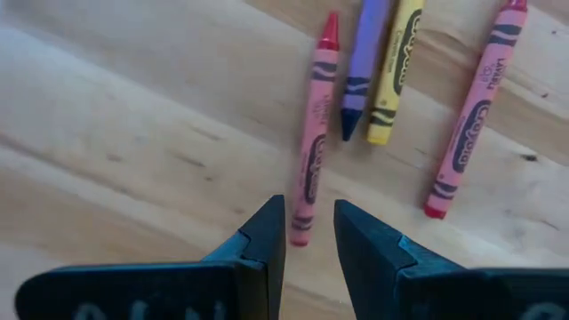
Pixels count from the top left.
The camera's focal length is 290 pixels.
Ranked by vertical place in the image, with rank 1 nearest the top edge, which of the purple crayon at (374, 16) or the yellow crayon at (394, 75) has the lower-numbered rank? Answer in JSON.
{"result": "the purple crayon"}
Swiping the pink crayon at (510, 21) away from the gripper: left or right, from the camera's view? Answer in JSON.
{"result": "right"}
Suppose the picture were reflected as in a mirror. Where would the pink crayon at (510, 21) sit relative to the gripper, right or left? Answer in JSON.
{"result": "left"}
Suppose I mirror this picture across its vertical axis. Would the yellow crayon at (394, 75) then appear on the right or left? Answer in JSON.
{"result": "left"}
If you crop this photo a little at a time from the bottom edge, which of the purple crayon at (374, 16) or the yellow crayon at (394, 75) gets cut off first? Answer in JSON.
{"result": "the yellow crayon"}
